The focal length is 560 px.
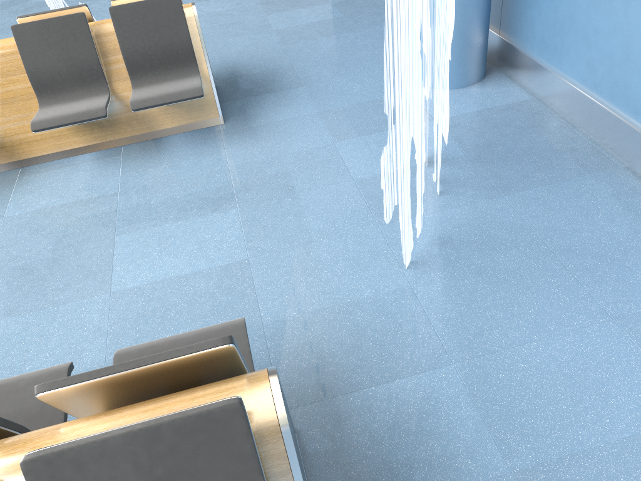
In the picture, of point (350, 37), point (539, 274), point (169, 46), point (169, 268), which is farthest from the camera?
point (350, 37)

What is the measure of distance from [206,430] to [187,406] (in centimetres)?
15

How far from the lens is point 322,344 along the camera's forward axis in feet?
8.16

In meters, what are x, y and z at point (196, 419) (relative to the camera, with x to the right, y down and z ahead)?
(-0.28, 0.40, 1.23)

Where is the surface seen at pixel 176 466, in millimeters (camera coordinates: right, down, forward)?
(-325, 511, 1257)

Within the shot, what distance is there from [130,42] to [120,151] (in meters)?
0.77

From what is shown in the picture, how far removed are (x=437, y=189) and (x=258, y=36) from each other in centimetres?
322

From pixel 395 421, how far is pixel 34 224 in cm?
260

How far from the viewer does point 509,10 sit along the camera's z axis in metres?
4.12

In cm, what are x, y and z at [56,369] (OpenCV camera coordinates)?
(-96, 47, 202)

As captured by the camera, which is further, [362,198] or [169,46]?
[169,46]

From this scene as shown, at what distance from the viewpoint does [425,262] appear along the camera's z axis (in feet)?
9.22

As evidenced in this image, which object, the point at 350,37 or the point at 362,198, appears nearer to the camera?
the point at 362,198

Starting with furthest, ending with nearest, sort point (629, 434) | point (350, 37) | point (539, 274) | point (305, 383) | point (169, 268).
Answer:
point (350, 37) → point (169, 268) → point (539, 274) → point (305, 383) → point (629, 434)

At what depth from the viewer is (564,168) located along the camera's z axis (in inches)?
130

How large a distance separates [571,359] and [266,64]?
3.77 meters

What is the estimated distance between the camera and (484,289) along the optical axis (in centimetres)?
262

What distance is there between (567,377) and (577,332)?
25cm

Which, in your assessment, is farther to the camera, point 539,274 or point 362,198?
point 362,198

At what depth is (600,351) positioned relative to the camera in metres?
2.29

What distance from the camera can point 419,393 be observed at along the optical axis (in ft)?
7.34

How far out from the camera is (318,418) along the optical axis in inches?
86.7

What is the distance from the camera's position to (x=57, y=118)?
12.1 ft
